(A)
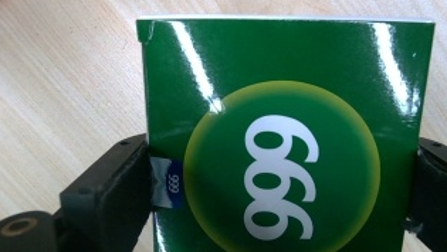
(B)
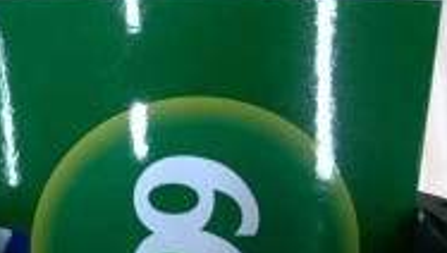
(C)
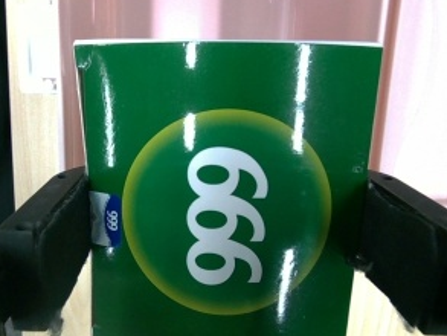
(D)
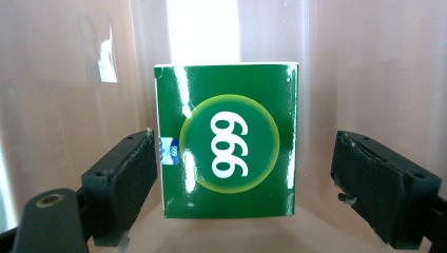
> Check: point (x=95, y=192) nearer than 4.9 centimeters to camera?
no
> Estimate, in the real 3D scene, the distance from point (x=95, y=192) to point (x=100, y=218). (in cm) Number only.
0.9
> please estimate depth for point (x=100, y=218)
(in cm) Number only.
6.8
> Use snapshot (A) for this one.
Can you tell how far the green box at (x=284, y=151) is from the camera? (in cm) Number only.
8.1
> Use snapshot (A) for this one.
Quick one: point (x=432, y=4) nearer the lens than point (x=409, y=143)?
no
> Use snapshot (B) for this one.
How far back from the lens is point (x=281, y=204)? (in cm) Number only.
8.3
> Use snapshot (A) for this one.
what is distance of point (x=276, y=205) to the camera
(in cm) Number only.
8.5
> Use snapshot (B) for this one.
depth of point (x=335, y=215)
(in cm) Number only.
8.5
